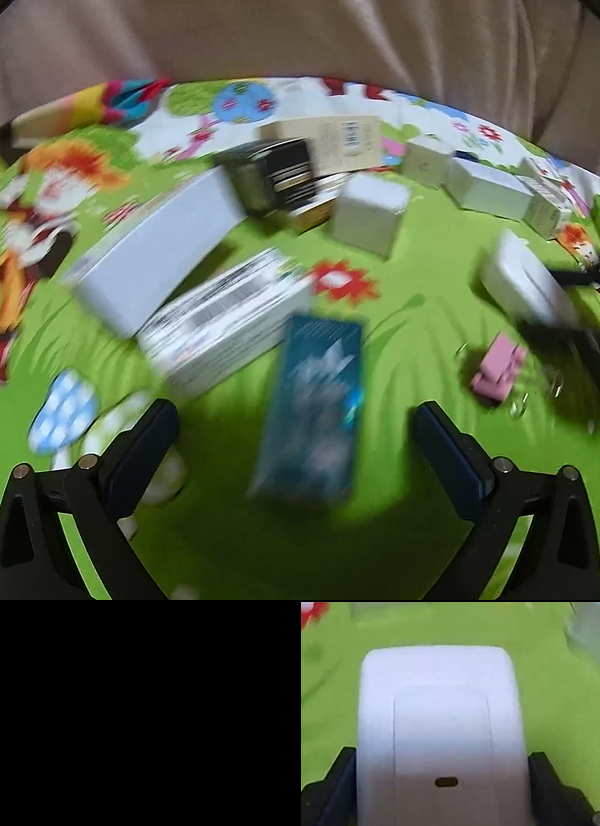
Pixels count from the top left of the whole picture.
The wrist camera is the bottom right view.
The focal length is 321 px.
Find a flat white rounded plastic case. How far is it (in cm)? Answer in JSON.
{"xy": [445, 759], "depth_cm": 10.2}
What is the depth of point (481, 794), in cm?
9.8
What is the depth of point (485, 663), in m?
0.12
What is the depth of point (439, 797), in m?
0.10
